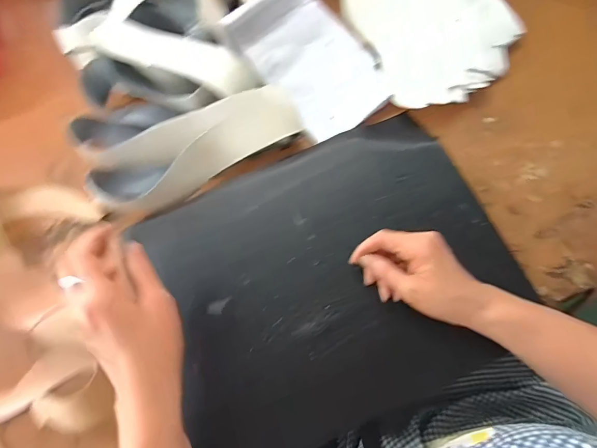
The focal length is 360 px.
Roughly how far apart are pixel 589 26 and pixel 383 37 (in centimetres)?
31.0

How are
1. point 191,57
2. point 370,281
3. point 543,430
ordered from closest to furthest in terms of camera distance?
point 543,430, point 370,281, point 191,57

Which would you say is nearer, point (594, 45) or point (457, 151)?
point (457, 151)

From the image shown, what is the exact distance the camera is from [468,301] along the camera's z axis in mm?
352

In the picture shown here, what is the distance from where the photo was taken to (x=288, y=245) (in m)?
0.435

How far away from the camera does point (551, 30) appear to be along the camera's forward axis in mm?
567

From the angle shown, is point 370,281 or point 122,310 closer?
point 122,310

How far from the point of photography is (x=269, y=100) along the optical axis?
449 mm

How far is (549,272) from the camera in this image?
0.424 metres

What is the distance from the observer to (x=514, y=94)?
0.606 metres

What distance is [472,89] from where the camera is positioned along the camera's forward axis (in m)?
0.489

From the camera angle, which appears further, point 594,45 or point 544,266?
point 594,45

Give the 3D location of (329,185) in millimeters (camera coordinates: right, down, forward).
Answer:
(39, -48, 447)

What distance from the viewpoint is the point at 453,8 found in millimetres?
534

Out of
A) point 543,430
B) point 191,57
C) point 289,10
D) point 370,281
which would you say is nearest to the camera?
point 543,430

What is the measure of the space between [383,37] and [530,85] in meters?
0.264

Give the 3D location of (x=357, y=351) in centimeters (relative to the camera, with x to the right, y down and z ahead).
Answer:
(8.4, 18.1, 51.7)

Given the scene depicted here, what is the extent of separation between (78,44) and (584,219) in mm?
709

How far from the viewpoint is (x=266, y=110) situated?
0.451 metres

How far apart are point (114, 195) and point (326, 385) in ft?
1.248

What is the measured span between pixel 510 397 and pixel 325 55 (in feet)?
1.663

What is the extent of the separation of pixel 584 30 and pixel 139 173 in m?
0.676

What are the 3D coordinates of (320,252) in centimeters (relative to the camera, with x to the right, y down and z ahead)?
(2.6, 3.4, 43.1)
